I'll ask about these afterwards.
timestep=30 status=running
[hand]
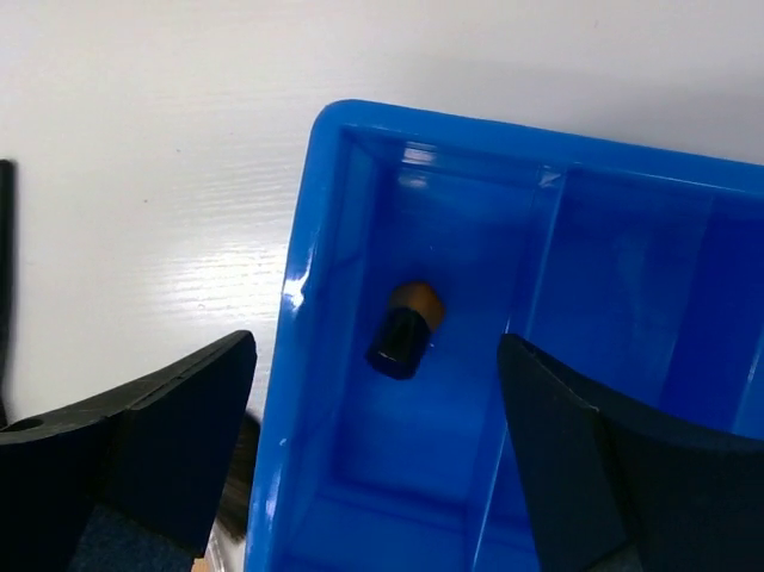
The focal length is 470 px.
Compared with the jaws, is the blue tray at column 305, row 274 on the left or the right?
left

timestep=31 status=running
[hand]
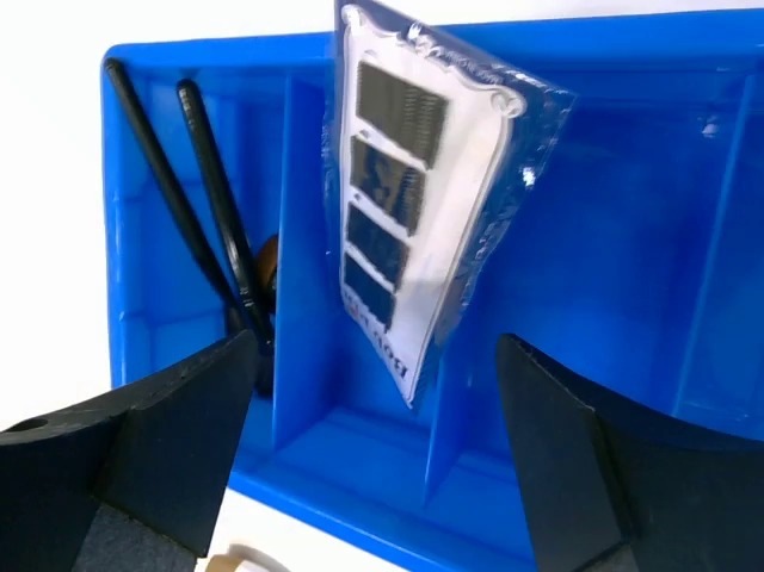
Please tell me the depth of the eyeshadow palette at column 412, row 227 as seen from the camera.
around 6.4 in

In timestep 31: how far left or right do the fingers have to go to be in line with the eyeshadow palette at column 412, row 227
right: 0.5 in

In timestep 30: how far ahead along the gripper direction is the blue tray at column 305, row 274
around 1.1 in

